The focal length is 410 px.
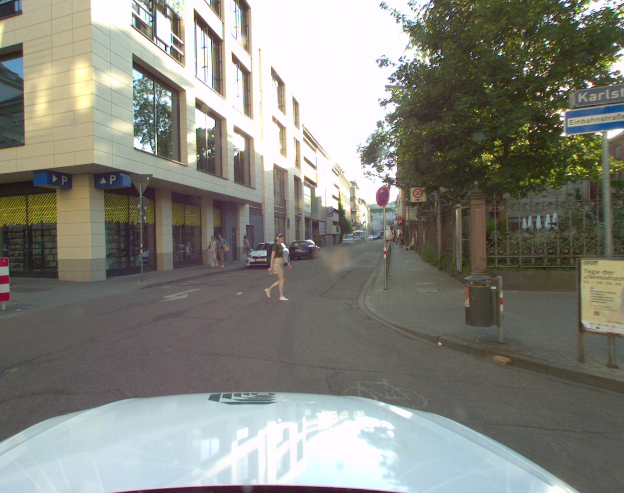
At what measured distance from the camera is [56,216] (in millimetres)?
13717

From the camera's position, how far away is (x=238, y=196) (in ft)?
77.0

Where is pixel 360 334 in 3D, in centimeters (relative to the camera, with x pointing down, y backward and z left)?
(147, -721, -77)

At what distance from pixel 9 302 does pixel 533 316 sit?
1098cm

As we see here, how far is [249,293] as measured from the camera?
1219 centimetres

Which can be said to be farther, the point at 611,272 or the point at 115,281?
the point at 115,281

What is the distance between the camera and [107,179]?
43.0 feet

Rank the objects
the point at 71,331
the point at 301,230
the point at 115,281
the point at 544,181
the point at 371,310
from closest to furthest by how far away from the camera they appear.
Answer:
the point at 71,331 < the point at 371,310 < the point at 544,181 < the point at 115,281 < the point at 301,230

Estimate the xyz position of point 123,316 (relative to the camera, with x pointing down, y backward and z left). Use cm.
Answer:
(152, -837, 413)

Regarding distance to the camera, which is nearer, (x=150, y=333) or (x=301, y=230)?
(x=150, y=333)

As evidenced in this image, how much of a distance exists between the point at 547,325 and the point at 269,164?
1126 inches

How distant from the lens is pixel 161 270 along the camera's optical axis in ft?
58.6

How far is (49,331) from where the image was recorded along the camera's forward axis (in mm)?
6735

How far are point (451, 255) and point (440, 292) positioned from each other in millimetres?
5996

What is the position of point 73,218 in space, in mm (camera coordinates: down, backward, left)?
(-981, -13138, 8458)

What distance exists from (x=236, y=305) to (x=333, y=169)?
68275mm

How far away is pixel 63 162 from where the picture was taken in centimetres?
1161

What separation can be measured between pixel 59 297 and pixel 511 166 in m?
13.1

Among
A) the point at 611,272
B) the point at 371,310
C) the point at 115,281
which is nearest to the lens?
the point at 371,310

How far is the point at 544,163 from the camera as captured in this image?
1185cm

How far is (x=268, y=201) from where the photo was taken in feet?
111

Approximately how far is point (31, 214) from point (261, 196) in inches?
618

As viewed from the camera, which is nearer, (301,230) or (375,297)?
(375,297)
